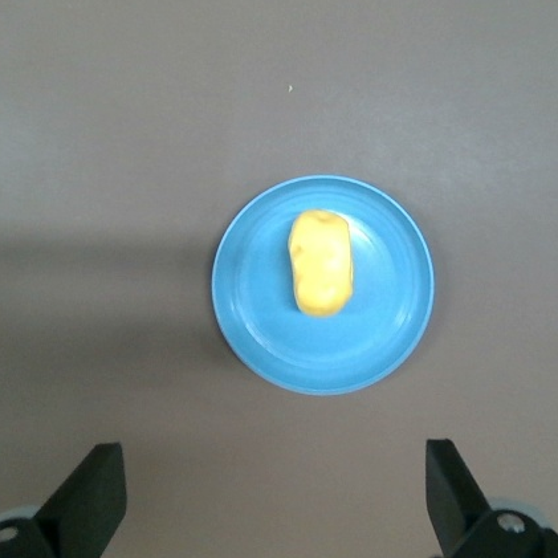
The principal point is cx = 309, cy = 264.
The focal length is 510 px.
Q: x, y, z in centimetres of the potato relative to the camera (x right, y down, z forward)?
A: [1.0, -0.1, 42.3]
